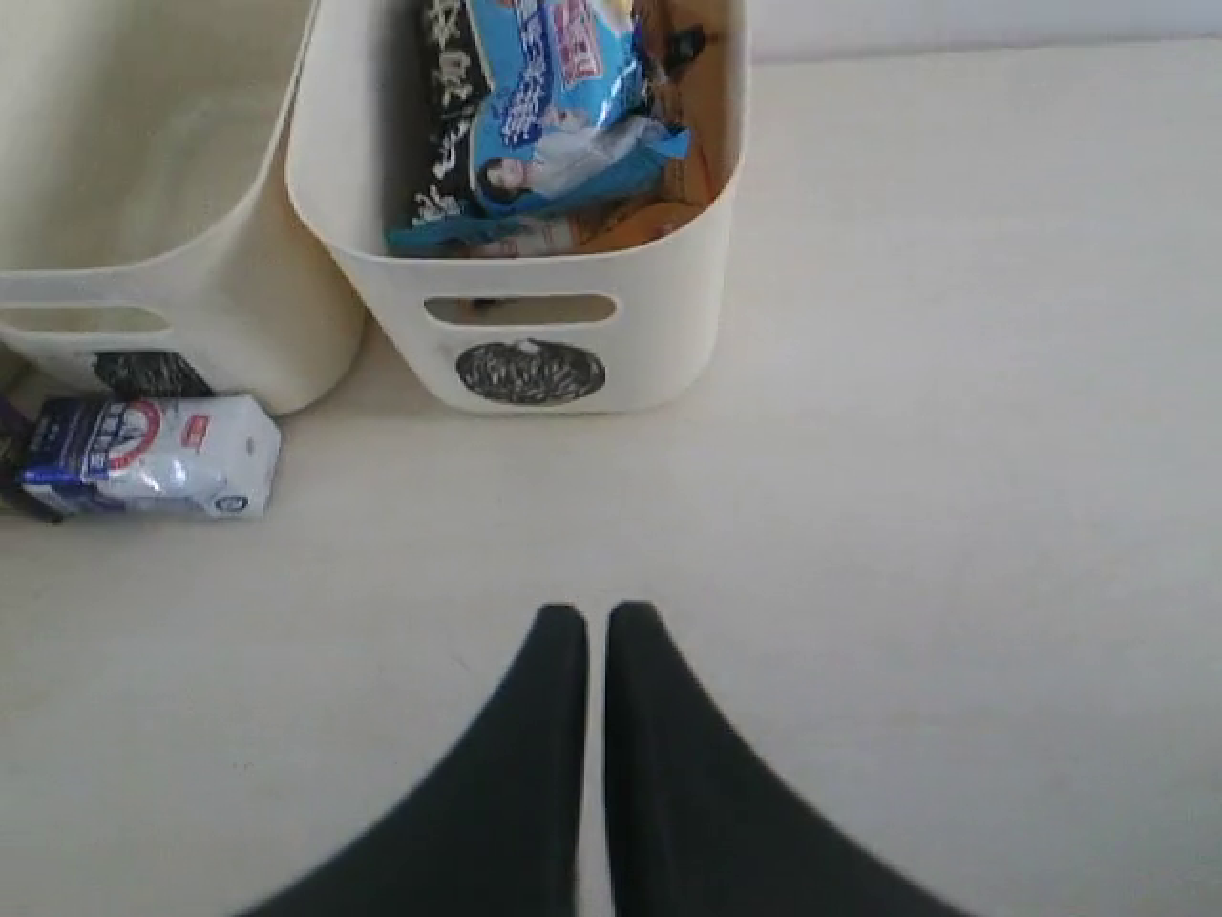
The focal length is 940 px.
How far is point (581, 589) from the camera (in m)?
0.43
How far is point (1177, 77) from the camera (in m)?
0.52
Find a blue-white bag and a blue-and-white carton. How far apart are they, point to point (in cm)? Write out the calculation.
Blue-white bag: pixel (564, 98), depth ≈ 41.1 cm
Blue-and-white carton: pixel (149, 455), depth ≈ 43.0 cm
Gap in the image plane ≈ 24.5 cm
Depth gap = 43.0 − 41.1 = 1.9 cm
Total distance = √(gap in the image plane² + depth gap²) = √(24.5² + 1.9²) = 24.6 cm
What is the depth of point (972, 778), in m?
0.38
